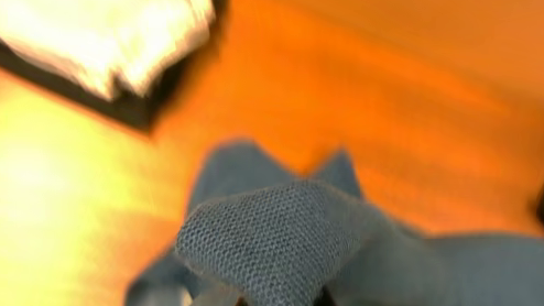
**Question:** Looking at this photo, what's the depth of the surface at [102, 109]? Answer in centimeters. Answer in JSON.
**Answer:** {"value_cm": 44.7}

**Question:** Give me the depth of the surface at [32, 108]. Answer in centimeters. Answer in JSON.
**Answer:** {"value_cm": 44.6}

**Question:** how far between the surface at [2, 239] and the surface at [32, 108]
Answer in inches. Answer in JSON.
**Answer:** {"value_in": 6.2}

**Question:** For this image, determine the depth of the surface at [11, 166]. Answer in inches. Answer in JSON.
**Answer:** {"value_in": 16.4}

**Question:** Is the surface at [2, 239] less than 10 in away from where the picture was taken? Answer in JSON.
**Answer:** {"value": false}

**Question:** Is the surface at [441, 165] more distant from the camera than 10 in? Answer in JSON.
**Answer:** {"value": true}

